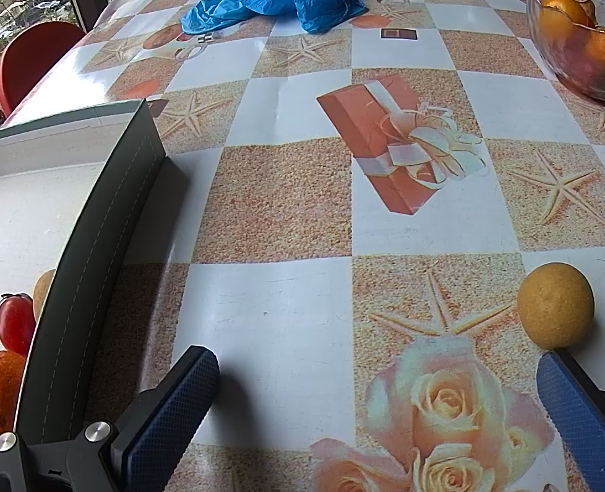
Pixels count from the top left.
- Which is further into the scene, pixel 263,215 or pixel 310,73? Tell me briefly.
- Looks like pixel 310,73.
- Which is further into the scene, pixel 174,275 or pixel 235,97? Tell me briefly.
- Looks like pixel 235,97.
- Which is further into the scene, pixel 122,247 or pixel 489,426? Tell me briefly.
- Looks like pixel 122,247.
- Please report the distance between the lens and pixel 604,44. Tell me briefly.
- Looks like 5.3 in.
